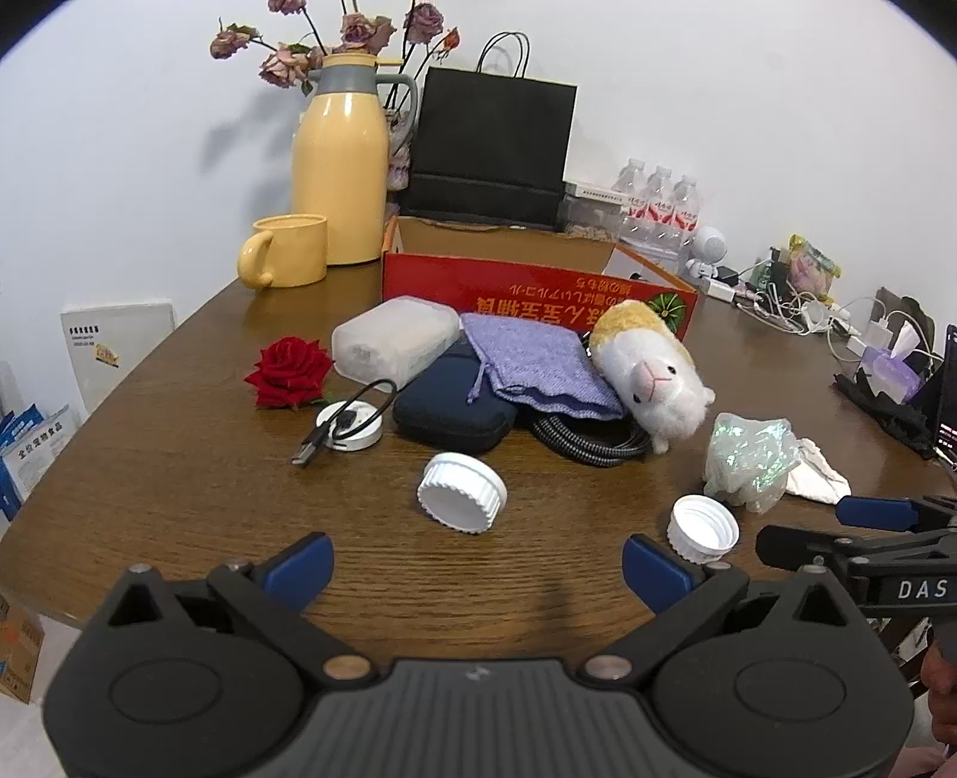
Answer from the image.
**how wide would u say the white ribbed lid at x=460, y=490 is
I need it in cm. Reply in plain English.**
Around 3.7 centimetres, I'd say.

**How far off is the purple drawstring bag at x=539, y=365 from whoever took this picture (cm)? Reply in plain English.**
I'd estimate 28.2 centimetres.

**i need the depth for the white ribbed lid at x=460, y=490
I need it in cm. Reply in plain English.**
18.9 centimetres or so.

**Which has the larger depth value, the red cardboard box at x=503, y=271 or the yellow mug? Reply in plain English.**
I'd go with the yellow mug.

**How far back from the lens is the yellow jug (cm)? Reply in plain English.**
The yellow jug sits about 46.5 centimetres away.

